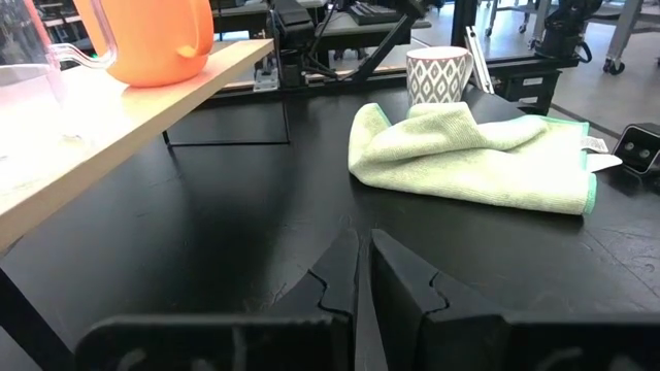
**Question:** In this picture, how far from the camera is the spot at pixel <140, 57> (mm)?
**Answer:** 248 millimetres

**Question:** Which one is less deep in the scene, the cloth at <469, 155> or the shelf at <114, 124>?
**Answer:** the shelf

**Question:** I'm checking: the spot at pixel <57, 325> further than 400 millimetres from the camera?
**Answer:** no

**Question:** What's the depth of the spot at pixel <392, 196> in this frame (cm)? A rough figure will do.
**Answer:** 37 centimetres

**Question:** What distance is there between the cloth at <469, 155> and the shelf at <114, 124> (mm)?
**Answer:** 328 millimetres

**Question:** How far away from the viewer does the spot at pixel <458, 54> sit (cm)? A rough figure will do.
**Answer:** 45 centimetres

